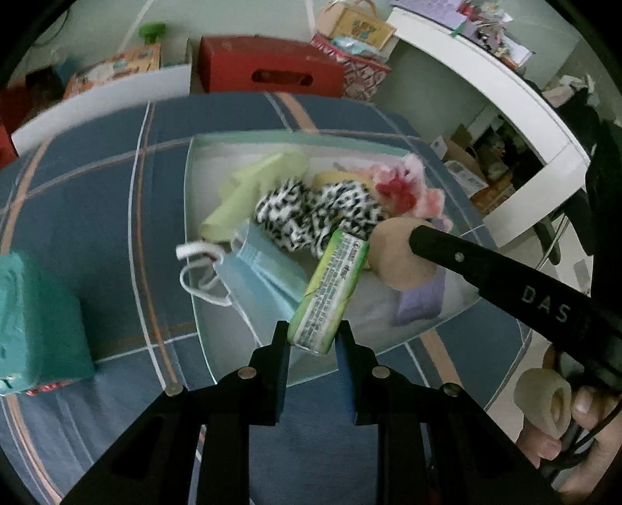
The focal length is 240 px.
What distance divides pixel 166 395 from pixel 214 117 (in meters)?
0.333

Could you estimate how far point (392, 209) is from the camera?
0.211 m

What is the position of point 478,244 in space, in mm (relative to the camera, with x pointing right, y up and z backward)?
(278, 39, -321)

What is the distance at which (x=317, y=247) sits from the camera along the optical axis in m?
0.164

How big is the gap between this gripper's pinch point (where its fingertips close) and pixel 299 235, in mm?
62

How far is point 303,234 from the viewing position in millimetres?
157

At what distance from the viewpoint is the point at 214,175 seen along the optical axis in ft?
0.708

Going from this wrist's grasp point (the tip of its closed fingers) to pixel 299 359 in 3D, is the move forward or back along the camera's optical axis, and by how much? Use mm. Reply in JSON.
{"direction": "forward", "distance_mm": 43}

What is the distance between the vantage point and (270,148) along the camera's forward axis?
24.5 cm

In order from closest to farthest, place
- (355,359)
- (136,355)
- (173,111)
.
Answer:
(355,359) < (136,355) < (173,111)

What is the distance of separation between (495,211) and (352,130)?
0.408m

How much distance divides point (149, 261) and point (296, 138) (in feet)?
0.661

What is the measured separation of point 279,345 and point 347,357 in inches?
1.20

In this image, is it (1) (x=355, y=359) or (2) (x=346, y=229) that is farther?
(2) (x=346, y=229)

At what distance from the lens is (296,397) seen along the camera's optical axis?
16.1 centimetres

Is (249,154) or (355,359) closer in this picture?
(355,359)

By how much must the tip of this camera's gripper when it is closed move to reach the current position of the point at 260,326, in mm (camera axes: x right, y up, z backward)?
(-31, -2, -14)

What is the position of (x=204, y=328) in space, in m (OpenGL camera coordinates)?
(-0.075, -0.043, -0.155)

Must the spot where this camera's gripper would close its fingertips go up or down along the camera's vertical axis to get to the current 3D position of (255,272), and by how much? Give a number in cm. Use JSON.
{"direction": "up", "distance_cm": 3.2}

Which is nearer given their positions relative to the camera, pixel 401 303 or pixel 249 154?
pixel 401 303

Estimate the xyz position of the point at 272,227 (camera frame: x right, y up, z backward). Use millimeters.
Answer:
(-25, 27, -157)

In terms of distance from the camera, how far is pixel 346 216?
163 millimetres

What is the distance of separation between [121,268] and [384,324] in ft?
0.780

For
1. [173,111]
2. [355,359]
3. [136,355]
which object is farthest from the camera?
[173,111]

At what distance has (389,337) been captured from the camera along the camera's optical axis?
0.205 m

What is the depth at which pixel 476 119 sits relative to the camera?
1158mm

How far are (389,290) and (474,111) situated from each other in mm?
1759
